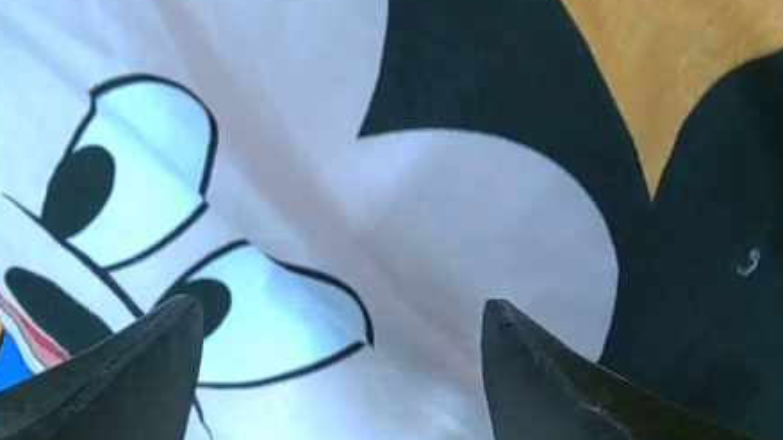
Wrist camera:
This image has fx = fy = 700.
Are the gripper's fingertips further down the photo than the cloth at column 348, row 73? Yes.
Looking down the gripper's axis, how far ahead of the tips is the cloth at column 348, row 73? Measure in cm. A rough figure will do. Roughly 5 cm.
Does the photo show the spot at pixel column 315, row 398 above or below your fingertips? Below.
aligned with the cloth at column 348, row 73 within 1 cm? No.
